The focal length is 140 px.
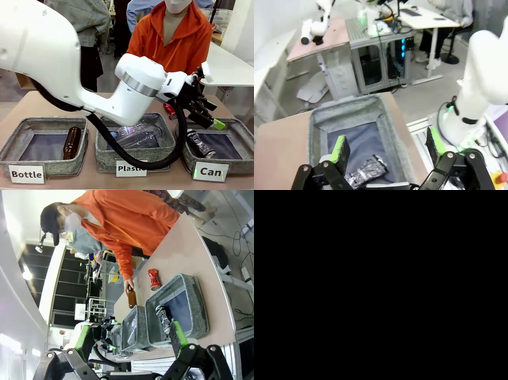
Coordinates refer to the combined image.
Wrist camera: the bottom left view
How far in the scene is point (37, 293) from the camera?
5.120 m

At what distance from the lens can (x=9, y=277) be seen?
1.941 meters

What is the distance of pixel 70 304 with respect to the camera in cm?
580.7

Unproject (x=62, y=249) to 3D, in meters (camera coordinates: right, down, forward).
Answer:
(-3.171, -1.857, 6.467)

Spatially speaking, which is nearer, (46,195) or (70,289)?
(46,195)

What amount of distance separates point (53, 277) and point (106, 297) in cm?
263.7

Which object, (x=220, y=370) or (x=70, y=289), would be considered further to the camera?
(x=70, y=289)

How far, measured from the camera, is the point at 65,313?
5.577m

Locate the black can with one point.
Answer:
[163, 316]

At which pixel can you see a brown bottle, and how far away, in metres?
(131, 298), 0.950 metres

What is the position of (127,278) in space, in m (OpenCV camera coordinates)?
(0.006, -0.062, 0.992)

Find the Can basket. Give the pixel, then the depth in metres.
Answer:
(198, 305), 0.440 metres

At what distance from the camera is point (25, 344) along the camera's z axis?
8.774 ft

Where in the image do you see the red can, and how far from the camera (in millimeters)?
(152, 279), 746 millimeters

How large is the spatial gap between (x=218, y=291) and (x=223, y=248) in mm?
1063

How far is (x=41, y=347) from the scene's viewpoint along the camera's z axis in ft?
12.918

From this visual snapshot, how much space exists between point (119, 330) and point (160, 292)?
2.198ft

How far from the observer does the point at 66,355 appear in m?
0.091

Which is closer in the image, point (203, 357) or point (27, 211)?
point (203, 357)

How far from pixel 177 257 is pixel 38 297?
5.872 m

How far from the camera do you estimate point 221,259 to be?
1.110 metres
